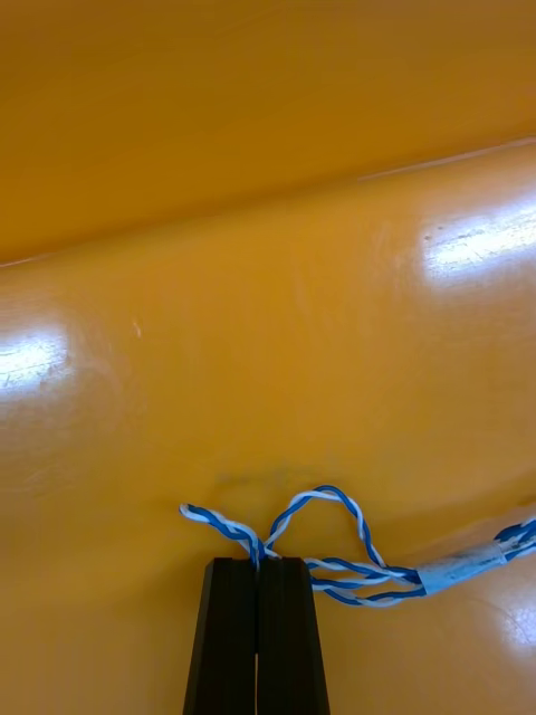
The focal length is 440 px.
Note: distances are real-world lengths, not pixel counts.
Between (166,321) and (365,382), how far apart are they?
0.162ft

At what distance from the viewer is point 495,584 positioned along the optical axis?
10.9 centimetres

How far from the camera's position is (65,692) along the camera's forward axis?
0.357 ft

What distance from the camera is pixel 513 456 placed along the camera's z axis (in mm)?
107

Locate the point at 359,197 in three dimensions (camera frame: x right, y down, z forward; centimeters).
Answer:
(2.3, -3.7, 10.3)

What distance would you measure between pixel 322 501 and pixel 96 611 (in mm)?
62

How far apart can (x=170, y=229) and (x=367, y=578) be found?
97 millimetres

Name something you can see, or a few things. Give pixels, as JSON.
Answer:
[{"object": "cable", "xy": [453, 572]}]

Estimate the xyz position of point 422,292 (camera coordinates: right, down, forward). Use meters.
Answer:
(0.039, -0.015, 0.105)

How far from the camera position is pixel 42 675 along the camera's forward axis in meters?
0.108

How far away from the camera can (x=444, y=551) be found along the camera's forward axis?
0.108m

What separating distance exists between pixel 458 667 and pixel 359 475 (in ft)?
0.186

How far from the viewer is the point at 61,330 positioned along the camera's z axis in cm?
10.3

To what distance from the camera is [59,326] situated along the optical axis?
0.337 feet

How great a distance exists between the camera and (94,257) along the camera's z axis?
0.333 ft
